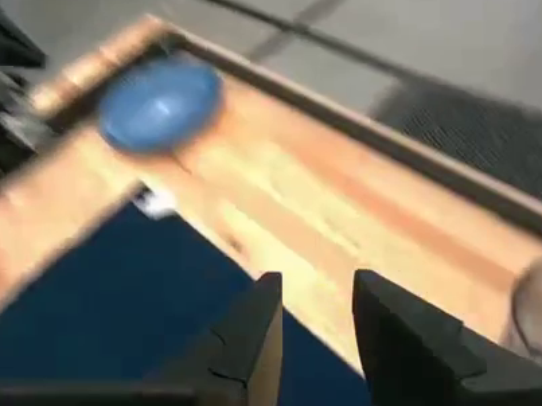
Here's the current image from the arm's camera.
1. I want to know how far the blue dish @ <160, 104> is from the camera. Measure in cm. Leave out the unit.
73.7
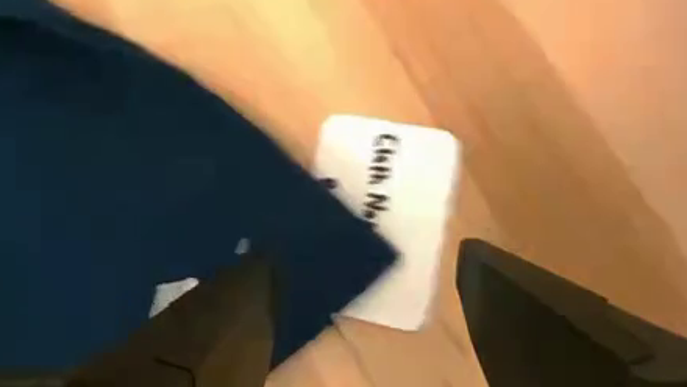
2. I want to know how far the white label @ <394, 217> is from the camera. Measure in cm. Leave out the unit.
12.6
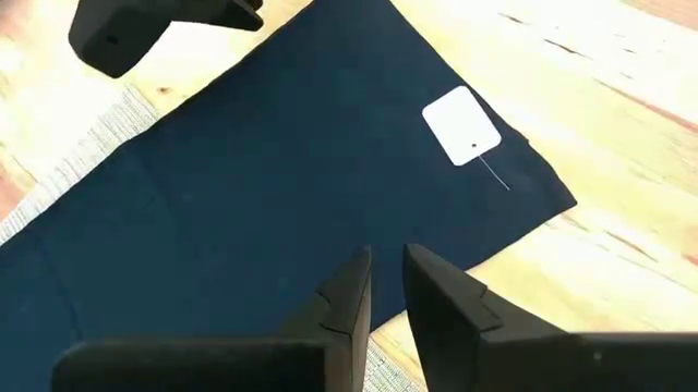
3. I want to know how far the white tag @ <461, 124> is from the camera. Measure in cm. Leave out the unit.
25.0
